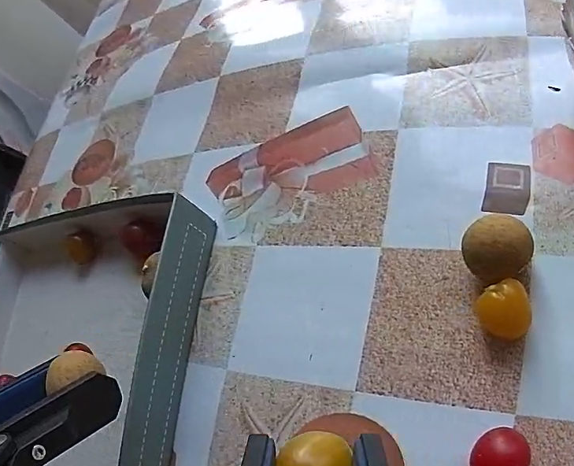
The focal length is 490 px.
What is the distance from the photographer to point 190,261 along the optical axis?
24.2 cm

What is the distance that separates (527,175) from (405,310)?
0.080 m

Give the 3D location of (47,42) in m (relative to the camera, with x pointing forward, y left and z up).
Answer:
(1.119, 0.633, 0.540)

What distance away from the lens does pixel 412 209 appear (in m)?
0.211

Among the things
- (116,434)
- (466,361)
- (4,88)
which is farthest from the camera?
(4,88)

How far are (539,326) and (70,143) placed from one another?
397 mm

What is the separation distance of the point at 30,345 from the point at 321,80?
0.881 ft

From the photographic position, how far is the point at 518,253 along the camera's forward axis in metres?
0.160

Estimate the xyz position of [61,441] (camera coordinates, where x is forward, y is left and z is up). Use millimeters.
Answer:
(130, 72, -62)

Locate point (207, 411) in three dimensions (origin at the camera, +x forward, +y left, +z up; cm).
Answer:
(21.8, 3.9, -8.4)

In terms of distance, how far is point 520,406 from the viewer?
154 millimetres

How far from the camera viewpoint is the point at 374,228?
21.7 cm

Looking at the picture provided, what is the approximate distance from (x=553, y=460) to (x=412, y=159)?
146 millimetres

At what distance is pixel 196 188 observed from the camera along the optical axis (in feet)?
0.945

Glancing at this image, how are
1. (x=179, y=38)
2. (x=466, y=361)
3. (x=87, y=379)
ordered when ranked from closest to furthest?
(x=87, y=379)
(x=466, y=361)
(x=179, y=38)

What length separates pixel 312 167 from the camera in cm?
24.9

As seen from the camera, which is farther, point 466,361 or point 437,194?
point 437,194

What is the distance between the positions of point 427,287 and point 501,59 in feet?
0.427

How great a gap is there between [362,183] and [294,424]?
116 millimetres

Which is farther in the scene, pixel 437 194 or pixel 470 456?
pixel 437 194

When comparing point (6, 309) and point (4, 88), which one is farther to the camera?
point (4, 88)

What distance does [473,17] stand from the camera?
24.4cm

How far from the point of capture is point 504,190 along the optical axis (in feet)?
0.635
